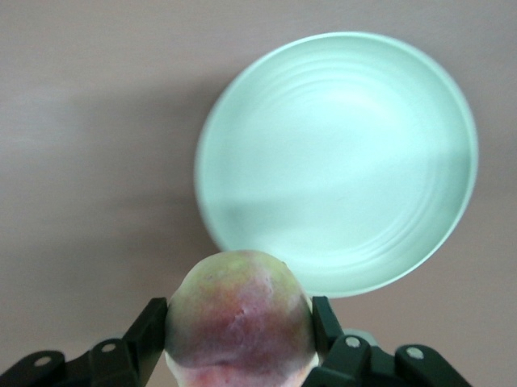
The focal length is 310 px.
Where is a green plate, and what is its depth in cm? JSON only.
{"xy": [336, 157], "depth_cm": 27.0}
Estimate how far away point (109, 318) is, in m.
0.341
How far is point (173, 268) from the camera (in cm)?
31.7
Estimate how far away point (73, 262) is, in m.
0.319
